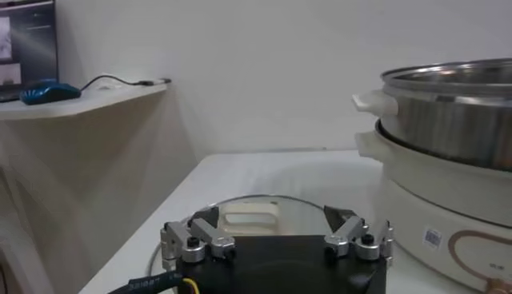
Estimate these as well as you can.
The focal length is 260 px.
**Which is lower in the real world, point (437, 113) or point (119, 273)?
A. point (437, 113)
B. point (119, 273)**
B. point (119, 273)

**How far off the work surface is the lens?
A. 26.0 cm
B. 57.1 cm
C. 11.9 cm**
A. 26.0 cm

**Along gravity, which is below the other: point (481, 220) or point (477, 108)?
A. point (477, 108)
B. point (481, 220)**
B. point (481, 220)

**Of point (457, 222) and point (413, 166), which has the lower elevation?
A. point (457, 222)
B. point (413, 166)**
A. point (457, 222)

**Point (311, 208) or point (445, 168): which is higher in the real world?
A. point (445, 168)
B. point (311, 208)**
A. point (445, 168)

